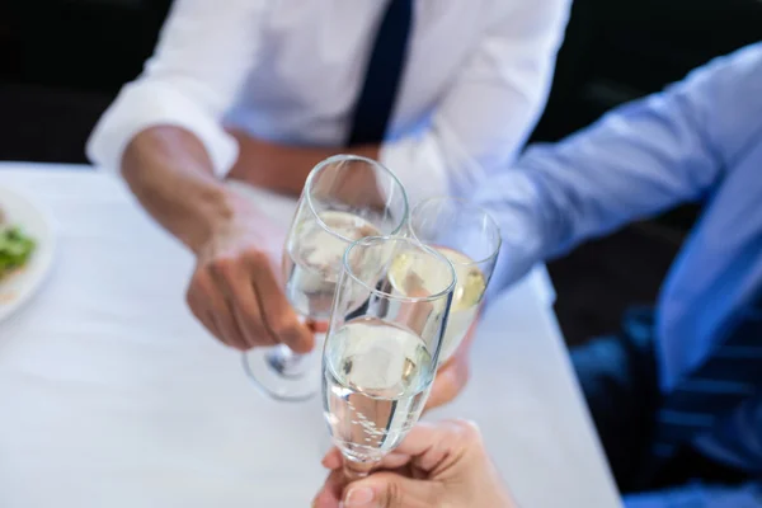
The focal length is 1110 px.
What's the z-distance of the champagne flute seen at column 319, row 257 from the camera? Tell me briefly.

It's about 72.7 centimeters away.

